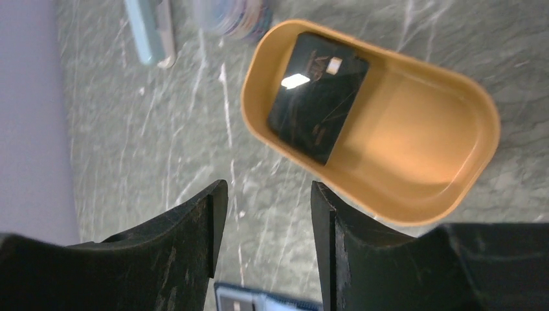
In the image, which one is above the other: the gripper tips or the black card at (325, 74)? the black card at (325, 74)
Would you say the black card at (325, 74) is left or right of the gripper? right
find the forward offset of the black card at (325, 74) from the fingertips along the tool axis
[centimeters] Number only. 11.2
